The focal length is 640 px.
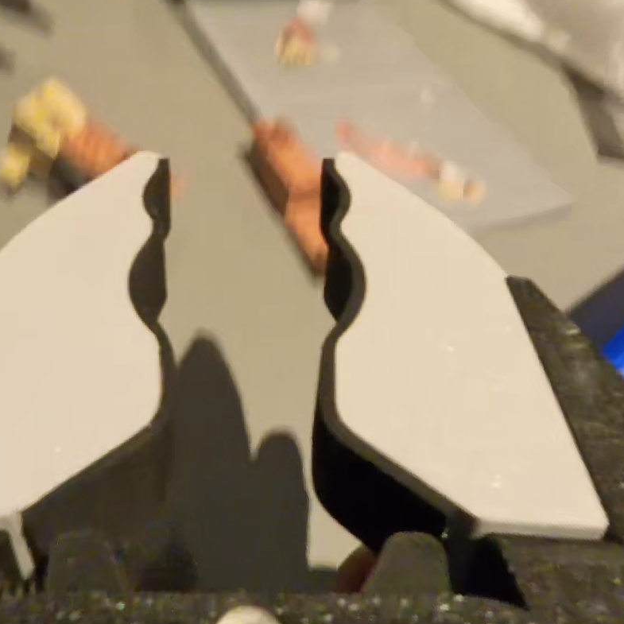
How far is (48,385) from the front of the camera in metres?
0.075

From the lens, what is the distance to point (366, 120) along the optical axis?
29.8 centimetres

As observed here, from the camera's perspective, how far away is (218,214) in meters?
0.240

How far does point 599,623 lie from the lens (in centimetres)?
6.4

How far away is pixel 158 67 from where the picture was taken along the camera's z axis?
281 mm

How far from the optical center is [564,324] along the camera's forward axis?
3.61 inches

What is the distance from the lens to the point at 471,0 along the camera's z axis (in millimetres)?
407

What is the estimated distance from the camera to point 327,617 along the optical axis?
0.187 ft
